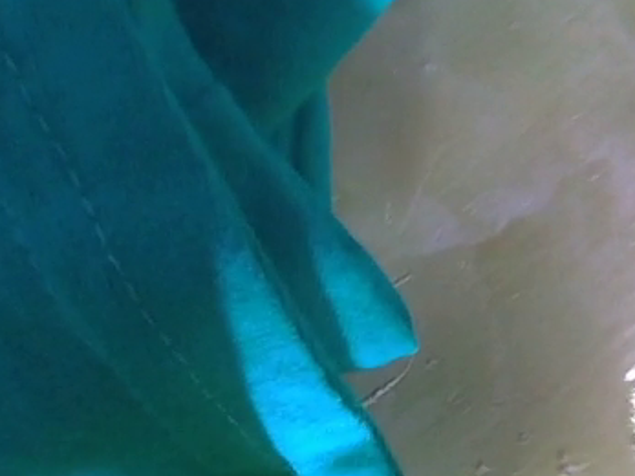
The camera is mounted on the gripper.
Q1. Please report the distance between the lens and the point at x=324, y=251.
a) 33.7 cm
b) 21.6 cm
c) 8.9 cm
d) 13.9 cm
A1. c) 8.9 cm

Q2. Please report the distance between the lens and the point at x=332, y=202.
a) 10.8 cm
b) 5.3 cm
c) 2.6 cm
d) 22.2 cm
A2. a) 10.8 cm

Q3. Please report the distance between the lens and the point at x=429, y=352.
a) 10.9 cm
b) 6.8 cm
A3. a) 10.9 cm

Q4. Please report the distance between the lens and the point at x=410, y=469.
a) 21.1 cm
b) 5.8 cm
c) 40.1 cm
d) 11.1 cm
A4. d) 11.1 cm

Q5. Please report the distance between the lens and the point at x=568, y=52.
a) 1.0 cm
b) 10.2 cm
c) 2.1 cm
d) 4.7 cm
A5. b) 10.2 cm

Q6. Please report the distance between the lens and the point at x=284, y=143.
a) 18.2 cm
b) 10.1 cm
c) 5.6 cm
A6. b) 10.1 cm

